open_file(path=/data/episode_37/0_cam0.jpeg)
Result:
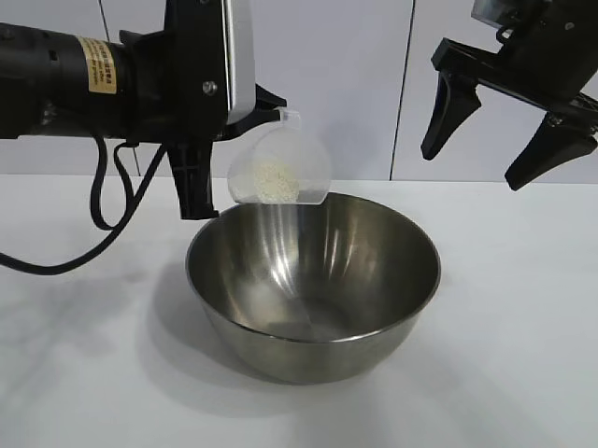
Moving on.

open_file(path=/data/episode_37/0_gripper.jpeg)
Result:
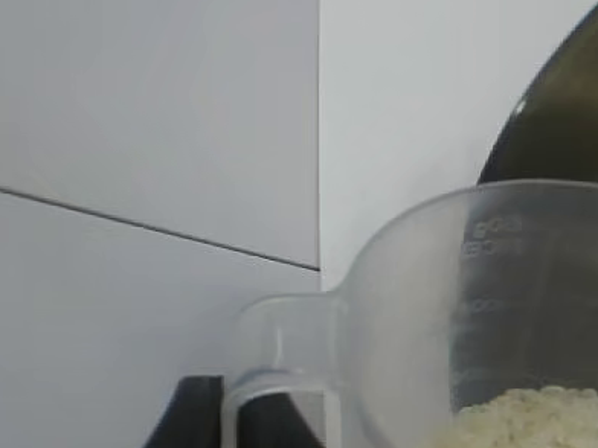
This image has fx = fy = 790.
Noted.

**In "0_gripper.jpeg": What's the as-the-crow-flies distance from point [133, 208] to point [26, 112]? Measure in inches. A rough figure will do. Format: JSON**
{"answer_in": 3}

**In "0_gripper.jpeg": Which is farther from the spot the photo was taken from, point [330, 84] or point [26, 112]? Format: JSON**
{"answer": "point [330, 84]"}

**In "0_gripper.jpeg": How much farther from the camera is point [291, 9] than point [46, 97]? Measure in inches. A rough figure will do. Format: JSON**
{"answer_in": 7}

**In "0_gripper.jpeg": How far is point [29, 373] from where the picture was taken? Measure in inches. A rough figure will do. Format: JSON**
{"answer_in": 15}

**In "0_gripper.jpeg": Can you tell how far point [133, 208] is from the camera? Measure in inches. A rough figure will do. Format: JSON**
{"answer_in": 18}

